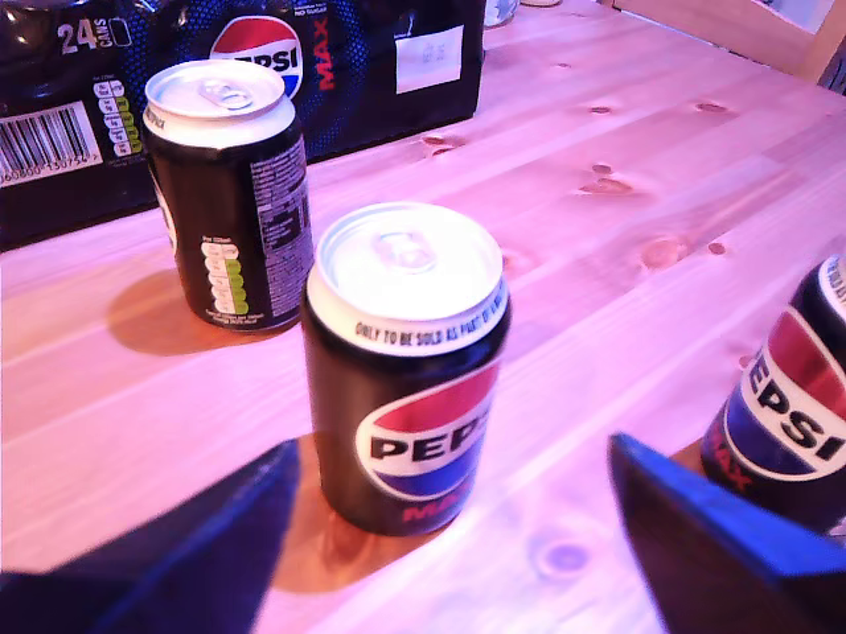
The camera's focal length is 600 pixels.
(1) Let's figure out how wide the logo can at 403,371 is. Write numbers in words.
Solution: six centimetres
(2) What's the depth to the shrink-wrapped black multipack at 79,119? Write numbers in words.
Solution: thirty-two centimetres
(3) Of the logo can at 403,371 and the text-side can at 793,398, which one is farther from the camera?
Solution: the text-side can
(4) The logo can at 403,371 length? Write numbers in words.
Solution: twelve centimetres
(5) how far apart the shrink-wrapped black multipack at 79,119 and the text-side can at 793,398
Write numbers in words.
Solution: thirty-six centimetres
